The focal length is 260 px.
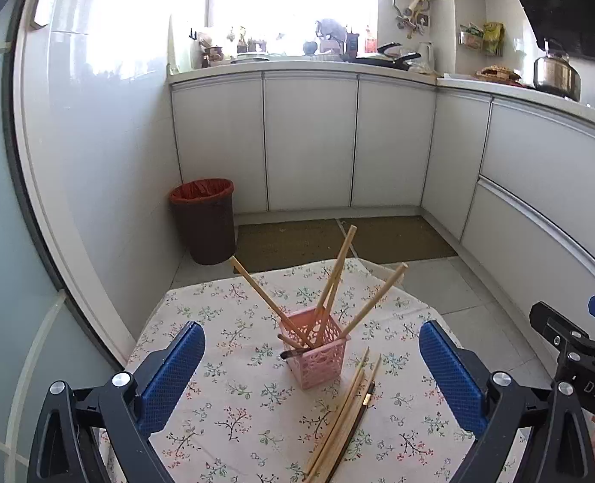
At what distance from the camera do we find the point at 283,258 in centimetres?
109.6

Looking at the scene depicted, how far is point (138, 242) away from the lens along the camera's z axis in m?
0.729

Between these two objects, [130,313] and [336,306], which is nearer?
[336,306]

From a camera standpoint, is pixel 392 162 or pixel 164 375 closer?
pixel 164 375

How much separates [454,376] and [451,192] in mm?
1194

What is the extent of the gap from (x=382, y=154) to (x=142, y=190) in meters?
1.033

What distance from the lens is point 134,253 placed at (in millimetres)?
698

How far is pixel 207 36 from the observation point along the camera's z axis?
1174mm

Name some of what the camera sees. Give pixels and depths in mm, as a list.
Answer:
- small table (228,434): 292 mm
- pink holder (317,352): 311 mm

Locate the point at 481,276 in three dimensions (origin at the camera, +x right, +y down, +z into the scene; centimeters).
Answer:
(76.6, 14.0, 90.3)

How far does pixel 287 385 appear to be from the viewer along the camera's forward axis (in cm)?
36.5

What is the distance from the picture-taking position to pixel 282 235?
4.108ft

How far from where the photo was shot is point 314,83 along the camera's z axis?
0.972 metres

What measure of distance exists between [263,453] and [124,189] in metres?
0.732

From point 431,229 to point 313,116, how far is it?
0.826 metres

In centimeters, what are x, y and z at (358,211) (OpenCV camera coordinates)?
(31.4, -15.9, 134.5)

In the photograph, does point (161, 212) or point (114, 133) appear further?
point (161, 212)

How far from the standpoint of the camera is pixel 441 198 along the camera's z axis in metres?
1.133
